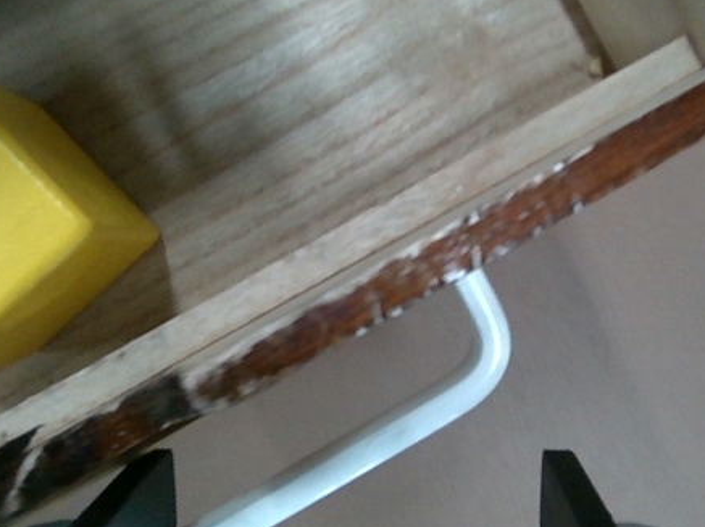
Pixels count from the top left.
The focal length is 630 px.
Query: Locate a white handle and estimate the distance from the camera (cm).
Result: [360, 453], 15 cm
Query: depth from camera for pixel [123, 269]
Roughly is fine.
Result: Approximately 21 cm.
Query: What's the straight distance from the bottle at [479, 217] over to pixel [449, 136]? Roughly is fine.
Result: I can't see the bottle here.
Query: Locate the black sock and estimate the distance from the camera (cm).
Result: This photo doesn't show any black sock.
